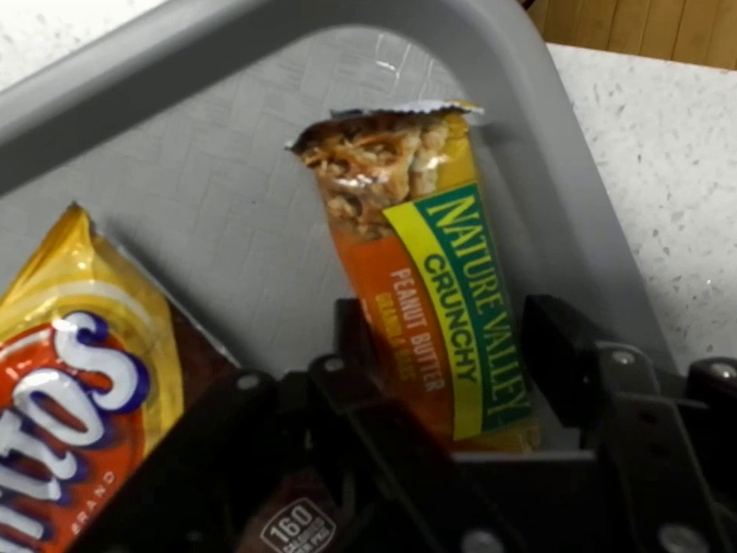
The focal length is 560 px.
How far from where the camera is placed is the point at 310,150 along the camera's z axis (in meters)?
0.141

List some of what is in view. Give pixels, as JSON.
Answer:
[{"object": "green band", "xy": [484, 297]}]

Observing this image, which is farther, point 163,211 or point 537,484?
point 163,211

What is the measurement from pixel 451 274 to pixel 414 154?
31 millimetres

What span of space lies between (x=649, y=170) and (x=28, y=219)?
7.36 inches

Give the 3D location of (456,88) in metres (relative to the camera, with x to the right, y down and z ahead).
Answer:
(0.025, -0.054, 0.163)

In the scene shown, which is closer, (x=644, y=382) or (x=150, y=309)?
(x=644, y=382)

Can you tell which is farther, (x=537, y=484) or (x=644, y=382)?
(x=644, y=382)

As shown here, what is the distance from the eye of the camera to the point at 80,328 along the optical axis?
0.137 meters

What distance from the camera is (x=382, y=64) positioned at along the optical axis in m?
0.161

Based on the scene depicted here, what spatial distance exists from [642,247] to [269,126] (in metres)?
0.120

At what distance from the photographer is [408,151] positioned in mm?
138

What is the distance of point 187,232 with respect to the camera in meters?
0.166

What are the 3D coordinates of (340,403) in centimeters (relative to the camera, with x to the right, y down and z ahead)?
(-0.5, 2.4, 10.4)

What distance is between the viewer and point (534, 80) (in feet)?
0.486

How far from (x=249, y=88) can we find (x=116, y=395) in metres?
0.091

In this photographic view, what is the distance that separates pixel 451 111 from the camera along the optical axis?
0.139 metres

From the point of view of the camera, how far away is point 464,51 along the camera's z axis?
0.154m
